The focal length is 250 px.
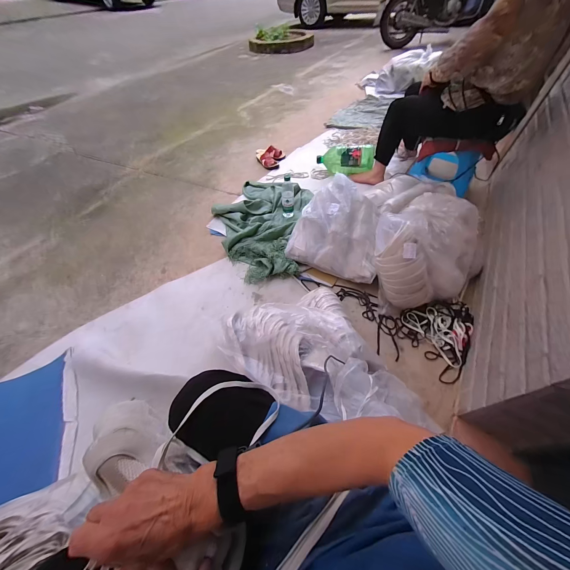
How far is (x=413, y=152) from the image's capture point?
164.5 cm

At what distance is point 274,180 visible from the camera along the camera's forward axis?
1623mm

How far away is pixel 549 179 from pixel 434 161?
0.887 metres

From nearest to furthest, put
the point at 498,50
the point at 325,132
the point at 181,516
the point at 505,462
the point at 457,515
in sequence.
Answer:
the point at 457,515 → the point at 181,516 → the point at 505,462 → the point at 498,50 → the point at 325,132

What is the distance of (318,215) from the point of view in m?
1.062

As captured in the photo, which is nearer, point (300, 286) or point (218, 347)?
point (218, 347)

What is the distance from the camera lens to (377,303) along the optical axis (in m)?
1.016

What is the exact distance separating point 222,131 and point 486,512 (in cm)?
254.0

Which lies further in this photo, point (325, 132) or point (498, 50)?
point (325, 132)

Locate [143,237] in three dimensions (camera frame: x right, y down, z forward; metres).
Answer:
(-0.774, -0.258, 1.370)

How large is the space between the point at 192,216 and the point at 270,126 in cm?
131.0

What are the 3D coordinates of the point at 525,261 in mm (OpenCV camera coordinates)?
(739, -73, 769)

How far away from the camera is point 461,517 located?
0.536 ft

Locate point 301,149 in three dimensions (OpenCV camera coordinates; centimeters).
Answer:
(12.3, -102.8, 189.0)

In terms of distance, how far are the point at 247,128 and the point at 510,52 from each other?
1.777 metres

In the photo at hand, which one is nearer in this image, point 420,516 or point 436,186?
point 420,516

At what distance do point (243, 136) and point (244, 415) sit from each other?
7.475ft

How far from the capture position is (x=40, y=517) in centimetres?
50.8

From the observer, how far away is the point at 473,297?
101.6 centimetres

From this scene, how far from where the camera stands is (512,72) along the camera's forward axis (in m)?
0.954

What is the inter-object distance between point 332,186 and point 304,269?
38.4 cm

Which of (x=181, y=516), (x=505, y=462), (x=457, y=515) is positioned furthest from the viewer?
(x=505, y=462)

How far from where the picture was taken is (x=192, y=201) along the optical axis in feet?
4.941
